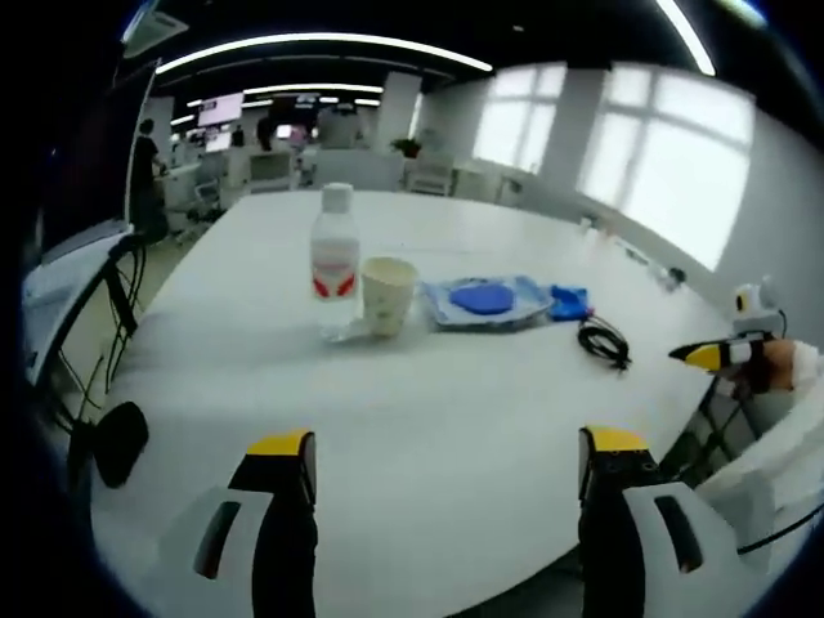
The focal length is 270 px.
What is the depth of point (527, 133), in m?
2.94
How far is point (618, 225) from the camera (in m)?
2.15
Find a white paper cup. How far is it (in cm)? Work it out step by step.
Position in the image: (388, 277)
Edges: (389, 258), (389, 336)
Span in the image = 336 - 258 = 78 px
Real span ≈ 9.8 cm
Depth = focal length × real span / span in the image = 270 × 9.8 / 78 = 33.9 cm
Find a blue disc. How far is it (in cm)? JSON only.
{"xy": [491, 299], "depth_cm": 43.1}
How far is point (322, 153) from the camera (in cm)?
111.8
